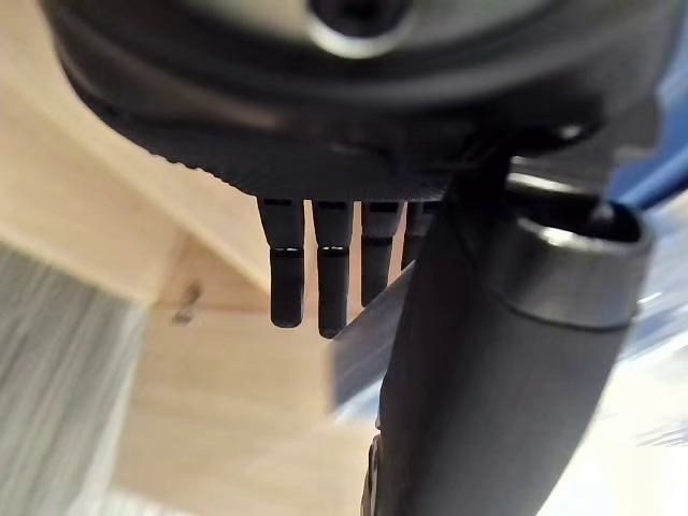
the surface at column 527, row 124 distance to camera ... 49 mm.
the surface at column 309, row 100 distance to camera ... 50 mm.
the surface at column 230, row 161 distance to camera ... 66 mm.
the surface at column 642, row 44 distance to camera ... 36 mm.
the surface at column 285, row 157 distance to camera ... 63 mm.
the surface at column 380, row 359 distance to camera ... 101 mm.
